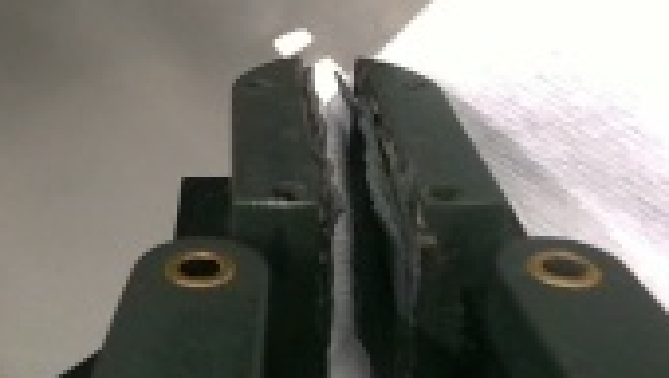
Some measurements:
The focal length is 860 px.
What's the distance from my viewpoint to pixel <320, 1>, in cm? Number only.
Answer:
17.1
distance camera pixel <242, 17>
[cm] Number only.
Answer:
17.2
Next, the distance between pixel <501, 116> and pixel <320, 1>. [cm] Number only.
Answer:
8.2
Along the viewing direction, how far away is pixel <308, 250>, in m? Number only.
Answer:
0.077
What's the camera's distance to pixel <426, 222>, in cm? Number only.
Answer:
7.5
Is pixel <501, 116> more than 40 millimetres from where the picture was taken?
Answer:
Yep
